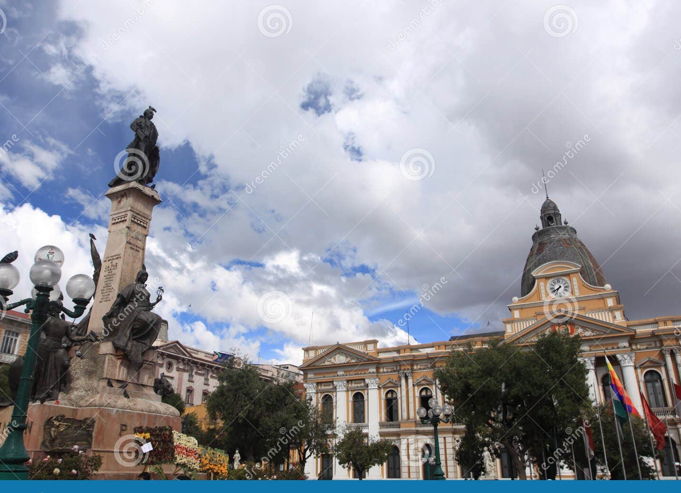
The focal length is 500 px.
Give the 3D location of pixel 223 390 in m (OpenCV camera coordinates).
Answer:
(-7.97, 9.78, 33.96)

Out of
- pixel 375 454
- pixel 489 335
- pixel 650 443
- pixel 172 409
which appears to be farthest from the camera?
pixel 489 335

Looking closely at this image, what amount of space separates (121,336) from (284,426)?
25.0 metres

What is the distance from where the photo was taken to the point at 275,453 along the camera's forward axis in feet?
96.9

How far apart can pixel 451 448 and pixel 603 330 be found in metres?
14.1

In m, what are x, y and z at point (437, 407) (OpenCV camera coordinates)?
(3.24, 5.37, 16.50)

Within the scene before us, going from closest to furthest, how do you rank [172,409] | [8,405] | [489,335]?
[8,405] < [172,409] < [489,335]

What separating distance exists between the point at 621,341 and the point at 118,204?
3491 cm

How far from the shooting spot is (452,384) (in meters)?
26.4

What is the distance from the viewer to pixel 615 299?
36933mm

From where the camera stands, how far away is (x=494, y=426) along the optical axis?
26.1 m

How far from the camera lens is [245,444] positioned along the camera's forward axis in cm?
3328

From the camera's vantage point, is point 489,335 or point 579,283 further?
point 489,335

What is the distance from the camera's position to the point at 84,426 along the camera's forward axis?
8172mm

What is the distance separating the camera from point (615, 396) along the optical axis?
21.7m

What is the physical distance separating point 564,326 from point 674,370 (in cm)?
725

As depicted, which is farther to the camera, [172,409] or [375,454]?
[375,454]

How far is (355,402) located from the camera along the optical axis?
4215cm

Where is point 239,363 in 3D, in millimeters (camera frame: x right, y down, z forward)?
(-7302, 8476, 36266)

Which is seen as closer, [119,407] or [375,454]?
[119,407]

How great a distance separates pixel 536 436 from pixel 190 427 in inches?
1052

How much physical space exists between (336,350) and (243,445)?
12.8 m

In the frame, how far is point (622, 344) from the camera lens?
3456cm
